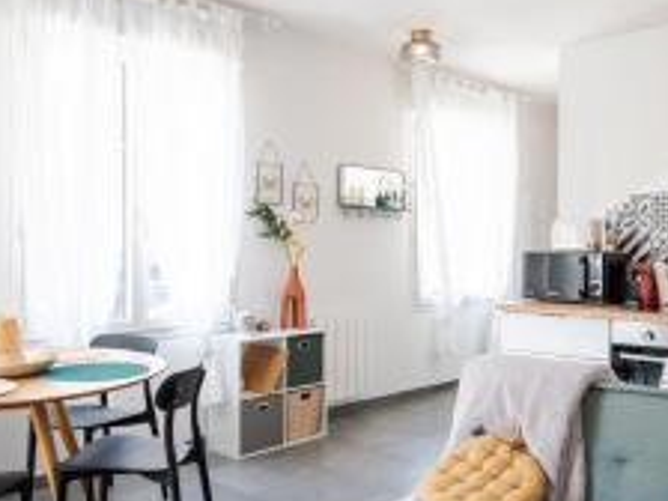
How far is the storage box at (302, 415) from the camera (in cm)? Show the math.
Endpoints: (304, 388), (304, 442)
Actual size ≈ 34.4 cm
Size in pixels = 442 - 388 = 54 px
Focal length ≈ 670 px
Distance = focal length * actual size / size in pixels = 670 * 34.4 / 54 = 426.8 cm
